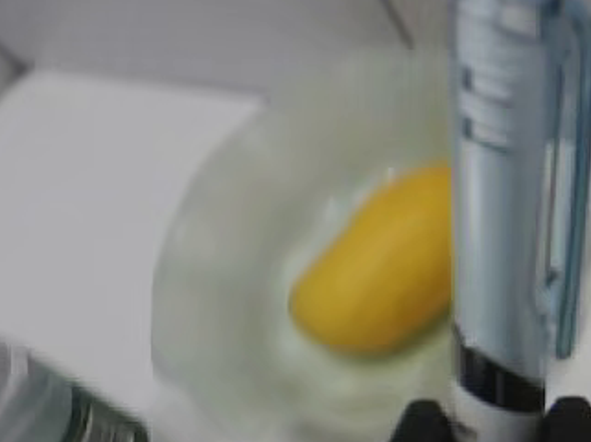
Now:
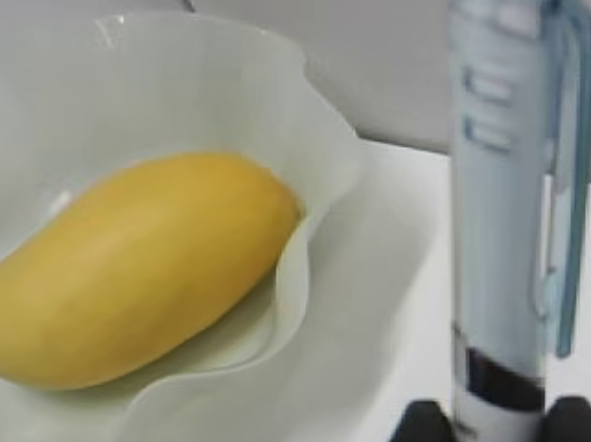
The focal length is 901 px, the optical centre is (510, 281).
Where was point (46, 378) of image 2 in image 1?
[355, 345]
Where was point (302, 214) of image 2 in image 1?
hidden
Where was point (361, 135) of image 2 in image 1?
hidden
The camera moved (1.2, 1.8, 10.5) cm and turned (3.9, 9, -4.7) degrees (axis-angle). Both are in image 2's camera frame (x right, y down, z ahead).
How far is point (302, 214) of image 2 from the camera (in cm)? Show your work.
In image 1: hidden, so can't triangulate
Depth ≈ 34.9 cm
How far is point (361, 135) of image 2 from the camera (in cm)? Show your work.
In image 1: hidden, so can't triangulate
Depth ≈ 41.5 cm
